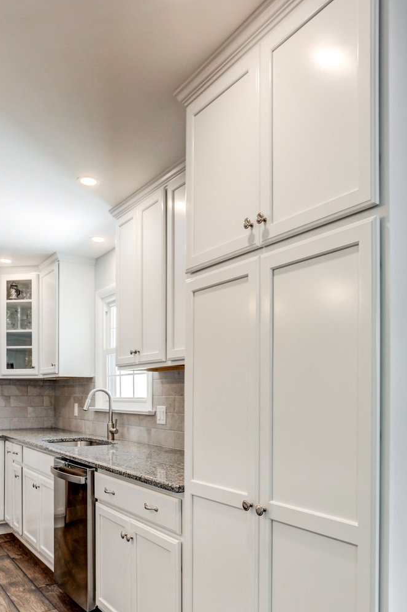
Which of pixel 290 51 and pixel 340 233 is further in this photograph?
pixel 290 51

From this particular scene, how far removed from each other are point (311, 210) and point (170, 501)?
128 centimetres

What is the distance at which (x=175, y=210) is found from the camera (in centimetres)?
284

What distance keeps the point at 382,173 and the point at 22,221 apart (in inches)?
120

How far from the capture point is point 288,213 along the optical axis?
1548 mm

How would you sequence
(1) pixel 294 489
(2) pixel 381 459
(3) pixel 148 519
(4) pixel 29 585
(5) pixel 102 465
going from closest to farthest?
(2) pixel 381 459
(1) pixel 294 489
(3) pixel 148 519
(5) pixel 102 465
(4) pixel 29 585

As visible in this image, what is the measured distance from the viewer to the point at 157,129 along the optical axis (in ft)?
8.33

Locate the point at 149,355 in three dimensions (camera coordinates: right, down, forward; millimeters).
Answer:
(-299, 283, 2929)

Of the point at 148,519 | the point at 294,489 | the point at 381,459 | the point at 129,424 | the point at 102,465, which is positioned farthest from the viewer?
the point at 129,424

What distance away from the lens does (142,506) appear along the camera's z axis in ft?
7.38

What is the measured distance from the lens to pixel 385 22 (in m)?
1.32

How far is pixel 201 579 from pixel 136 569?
61 cm

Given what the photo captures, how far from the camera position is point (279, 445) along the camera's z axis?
1496 millimetres

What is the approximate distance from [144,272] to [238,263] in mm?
1379

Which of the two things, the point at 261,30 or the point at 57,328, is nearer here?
the point at 261,30

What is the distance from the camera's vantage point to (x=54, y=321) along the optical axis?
15.2 ft

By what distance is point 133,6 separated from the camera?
1780 millimetres

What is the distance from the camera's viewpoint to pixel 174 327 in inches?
108

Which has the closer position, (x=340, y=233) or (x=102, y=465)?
(x=340, y=233)

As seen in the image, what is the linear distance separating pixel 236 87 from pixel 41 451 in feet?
9.13

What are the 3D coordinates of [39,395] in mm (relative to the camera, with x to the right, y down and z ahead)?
(-1675, 927, 5373)

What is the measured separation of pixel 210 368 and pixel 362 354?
0.73 meters

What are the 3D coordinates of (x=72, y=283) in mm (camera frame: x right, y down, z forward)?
(-1141, -180, 4674)
